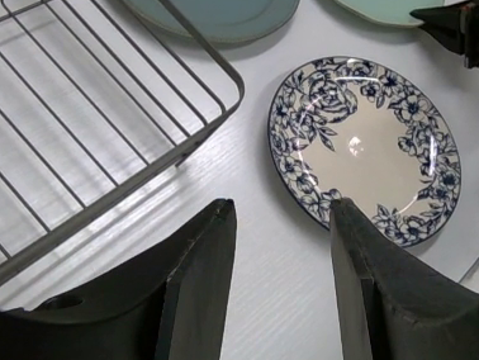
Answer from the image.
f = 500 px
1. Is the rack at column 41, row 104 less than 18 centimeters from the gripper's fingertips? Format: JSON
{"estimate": false}
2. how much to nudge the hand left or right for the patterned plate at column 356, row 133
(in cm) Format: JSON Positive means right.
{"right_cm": 6.6}
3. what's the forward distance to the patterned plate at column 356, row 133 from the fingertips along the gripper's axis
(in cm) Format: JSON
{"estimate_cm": 25.9}
